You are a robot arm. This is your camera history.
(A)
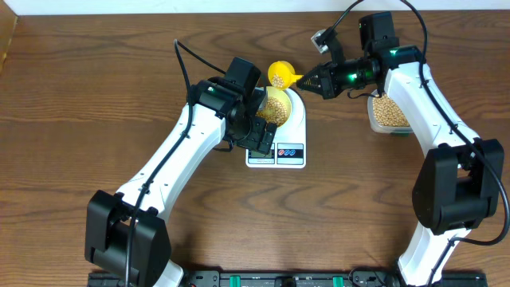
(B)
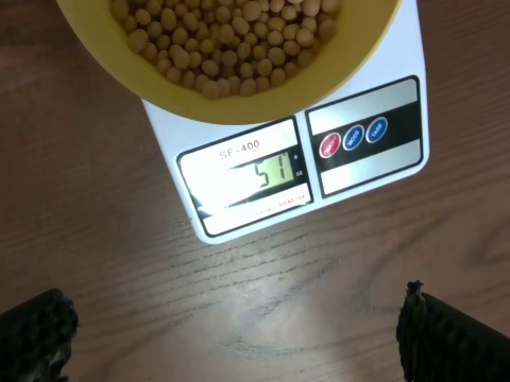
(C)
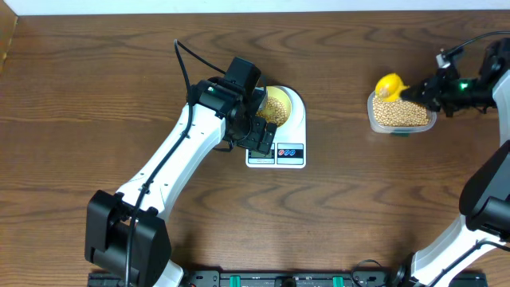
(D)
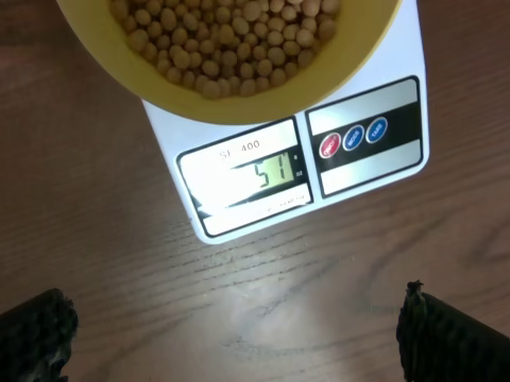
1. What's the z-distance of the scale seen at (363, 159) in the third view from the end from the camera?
roughly 20.7cm
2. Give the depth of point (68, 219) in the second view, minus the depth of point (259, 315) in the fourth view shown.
-4.4cm
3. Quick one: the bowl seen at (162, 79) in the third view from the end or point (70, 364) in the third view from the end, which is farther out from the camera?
point (70, 364) in the third view from the end
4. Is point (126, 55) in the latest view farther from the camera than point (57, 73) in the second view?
no
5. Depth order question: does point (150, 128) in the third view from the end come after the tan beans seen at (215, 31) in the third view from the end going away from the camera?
yes
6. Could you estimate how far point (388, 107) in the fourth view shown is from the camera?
roughly 19.7cm
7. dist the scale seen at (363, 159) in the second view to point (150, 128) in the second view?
roughly 12.6cm
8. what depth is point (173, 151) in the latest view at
roughly 18.0cm
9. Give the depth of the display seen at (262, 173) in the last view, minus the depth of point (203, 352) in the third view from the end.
-4.8cm
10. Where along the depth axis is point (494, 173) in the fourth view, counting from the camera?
roughly 24.8cm
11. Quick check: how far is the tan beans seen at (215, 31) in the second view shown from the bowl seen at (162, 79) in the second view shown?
roughly 3.1cm
